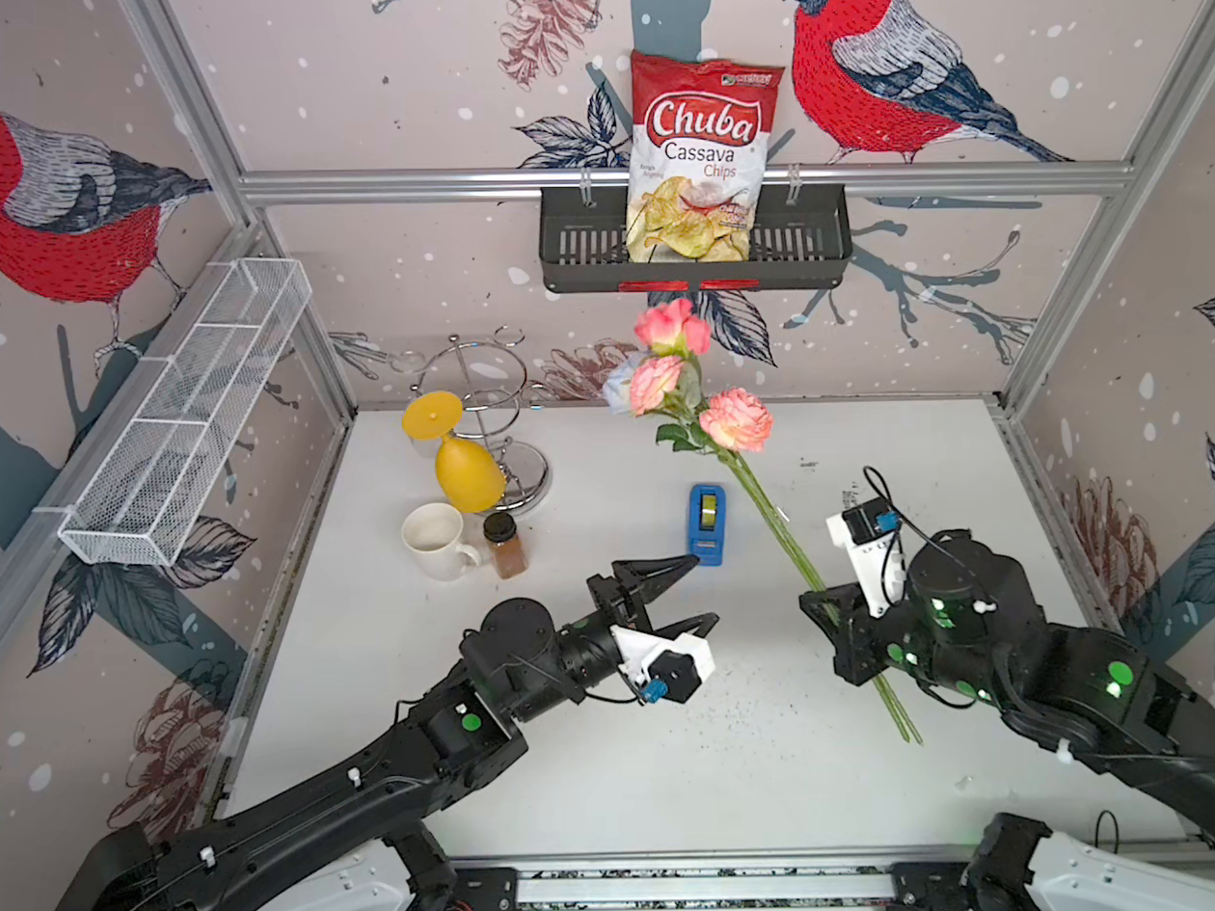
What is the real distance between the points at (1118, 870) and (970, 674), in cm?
25.2
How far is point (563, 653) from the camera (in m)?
0.602
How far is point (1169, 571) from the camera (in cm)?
90.3
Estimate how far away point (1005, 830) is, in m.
0.675
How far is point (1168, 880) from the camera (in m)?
0.557
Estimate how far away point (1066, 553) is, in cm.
106.6
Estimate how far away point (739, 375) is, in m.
1.241
